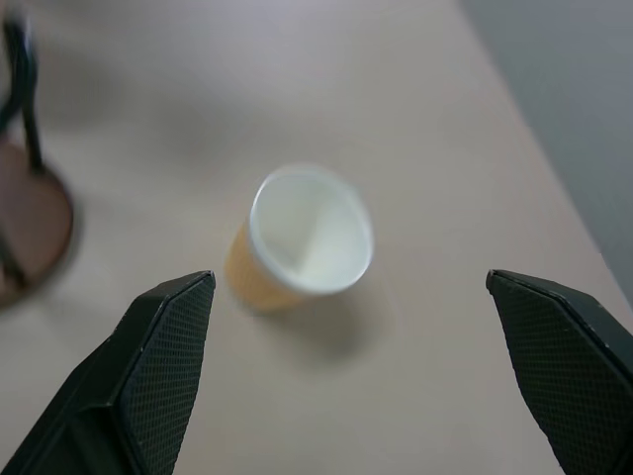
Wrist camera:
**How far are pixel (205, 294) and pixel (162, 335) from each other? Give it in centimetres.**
3cm

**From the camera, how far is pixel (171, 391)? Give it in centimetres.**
7cm

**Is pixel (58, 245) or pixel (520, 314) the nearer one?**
Pixel (520, 314)

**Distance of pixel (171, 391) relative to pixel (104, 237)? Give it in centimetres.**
19cm

